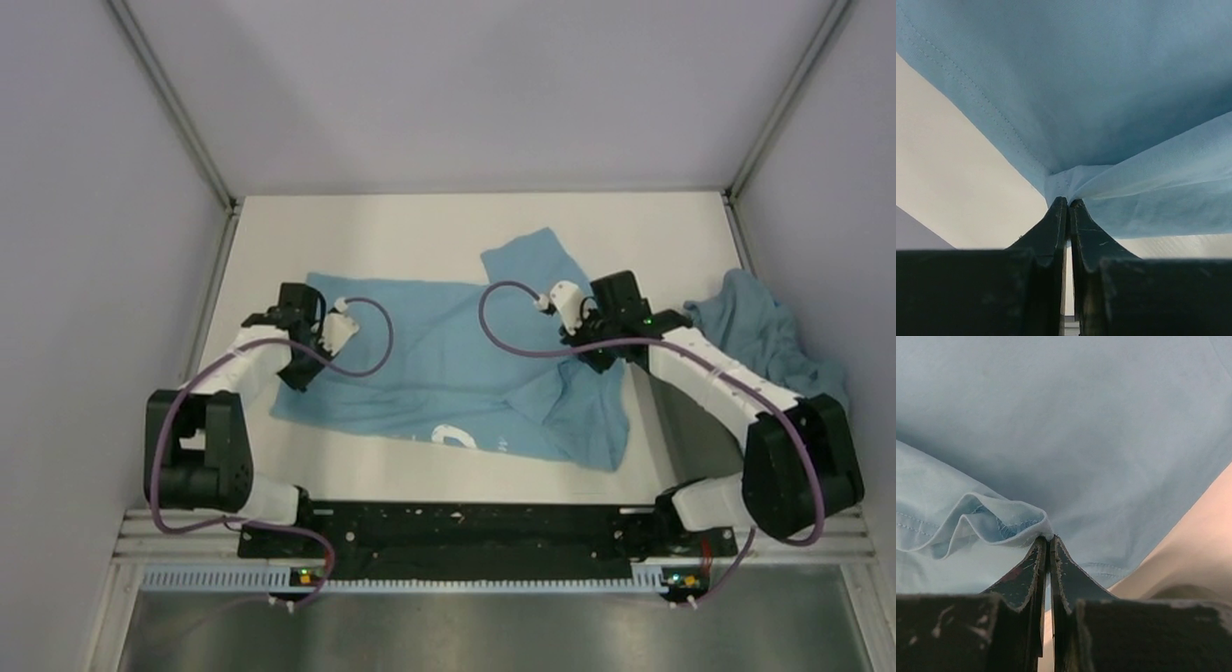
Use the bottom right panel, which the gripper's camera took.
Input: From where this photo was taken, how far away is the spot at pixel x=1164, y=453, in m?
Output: 0.211 m.
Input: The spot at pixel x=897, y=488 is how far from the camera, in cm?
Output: 17.5 cm.
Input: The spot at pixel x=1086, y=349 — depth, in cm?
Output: 18.2 cm.
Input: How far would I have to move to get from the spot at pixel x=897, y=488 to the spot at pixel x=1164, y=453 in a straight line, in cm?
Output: 19.1 cm.
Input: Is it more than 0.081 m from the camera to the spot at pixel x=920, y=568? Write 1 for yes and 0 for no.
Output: 1
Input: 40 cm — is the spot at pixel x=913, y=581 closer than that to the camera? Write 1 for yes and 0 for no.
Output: 1
